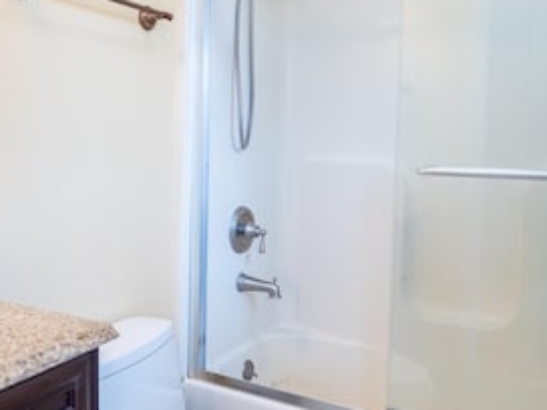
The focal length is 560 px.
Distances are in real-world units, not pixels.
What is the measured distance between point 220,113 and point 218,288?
65 cm

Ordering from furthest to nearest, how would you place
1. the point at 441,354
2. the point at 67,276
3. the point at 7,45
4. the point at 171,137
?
the point at 441,354, the point at 171,137, the point at 67,276, the point at 7,45

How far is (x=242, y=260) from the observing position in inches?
89.3

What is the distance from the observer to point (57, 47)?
4.38 feet

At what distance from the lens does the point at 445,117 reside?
7.16 ft

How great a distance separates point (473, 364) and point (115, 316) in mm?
1338

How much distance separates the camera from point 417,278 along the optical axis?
2.29 m

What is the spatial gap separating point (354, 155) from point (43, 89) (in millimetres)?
1453

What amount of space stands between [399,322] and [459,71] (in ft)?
3.22

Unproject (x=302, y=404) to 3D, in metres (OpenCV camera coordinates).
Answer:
(0.07, 0.60, 1.75)

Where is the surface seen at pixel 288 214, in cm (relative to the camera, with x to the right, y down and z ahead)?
(5, 4, 259)

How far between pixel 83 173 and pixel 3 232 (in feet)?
0.95

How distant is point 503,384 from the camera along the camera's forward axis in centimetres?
216

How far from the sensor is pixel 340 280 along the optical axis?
2.49m

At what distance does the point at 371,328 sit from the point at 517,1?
4.47ft

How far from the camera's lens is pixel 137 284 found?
171 centimetres

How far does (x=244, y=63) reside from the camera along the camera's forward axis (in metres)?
2.21

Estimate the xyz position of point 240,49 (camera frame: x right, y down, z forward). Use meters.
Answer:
(-0.14, -0.61, 2.18)

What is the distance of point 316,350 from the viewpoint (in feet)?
8.20

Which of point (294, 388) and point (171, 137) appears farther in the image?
point (294, 388)

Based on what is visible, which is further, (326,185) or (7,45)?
(326,185)

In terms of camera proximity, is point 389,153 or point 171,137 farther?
point 389,153

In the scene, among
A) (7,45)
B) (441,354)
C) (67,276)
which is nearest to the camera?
(7,45)
